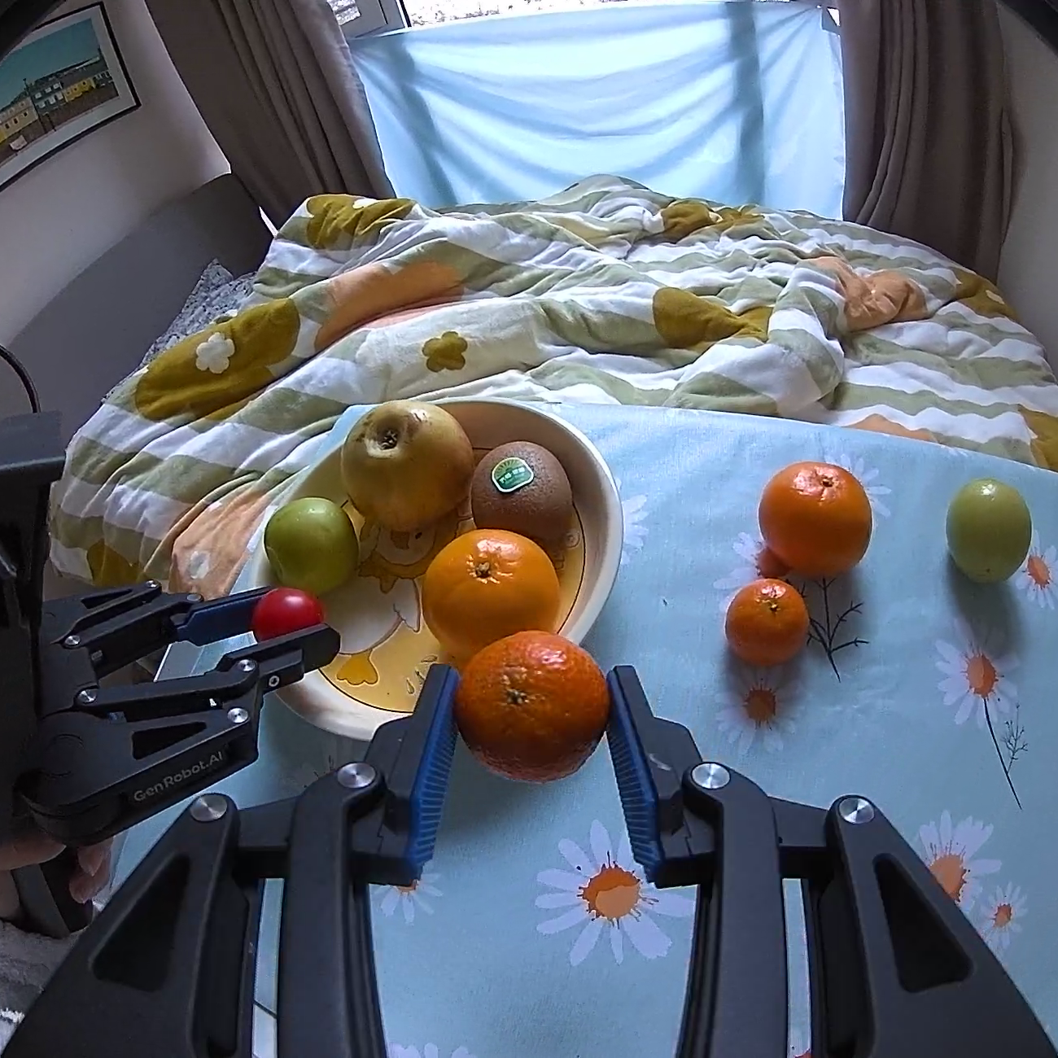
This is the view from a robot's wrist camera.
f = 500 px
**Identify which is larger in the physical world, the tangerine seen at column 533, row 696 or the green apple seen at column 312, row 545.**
green apple

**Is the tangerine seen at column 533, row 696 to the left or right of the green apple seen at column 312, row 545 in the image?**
right

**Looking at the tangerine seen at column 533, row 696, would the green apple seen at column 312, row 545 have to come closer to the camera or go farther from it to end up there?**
closer

